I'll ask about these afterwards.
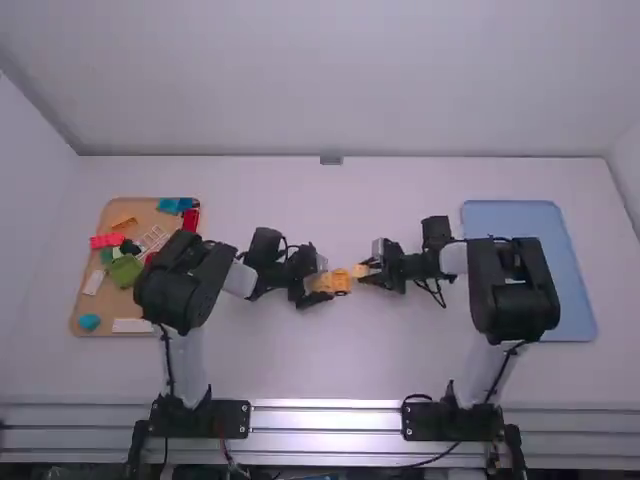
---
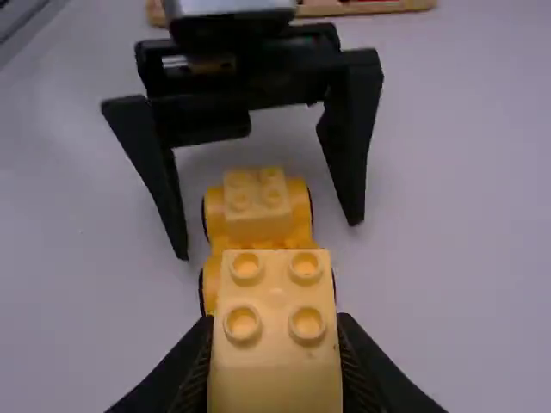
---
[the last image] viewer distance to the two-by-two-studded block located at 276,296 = 0.090 metres
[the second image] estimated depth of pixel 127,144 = 0.153 metres
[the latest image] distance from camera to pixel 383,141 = 0.255 metres
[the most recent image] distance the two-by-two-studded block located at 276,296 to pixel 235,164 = 0.166 metres
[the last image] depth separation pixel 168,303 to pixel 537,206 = 0.034 metres
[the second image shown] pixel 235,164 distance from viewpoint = 0.244 metres
